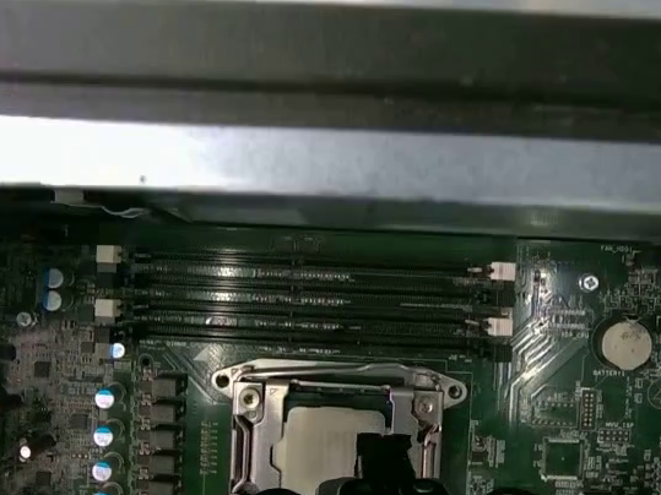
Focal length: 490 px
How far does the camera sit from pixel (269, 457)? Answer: about 18.8cm
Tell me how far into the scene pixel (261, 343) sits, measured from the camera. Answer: about 19.6cm
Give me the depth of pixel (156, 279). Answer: about 19.7cm
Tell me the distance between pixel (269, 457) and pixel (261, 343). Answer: about 4.5cm
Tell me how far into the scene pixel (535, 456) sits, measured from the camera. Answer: about 18.9cm
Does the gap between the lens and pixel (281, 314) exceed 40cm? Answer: no
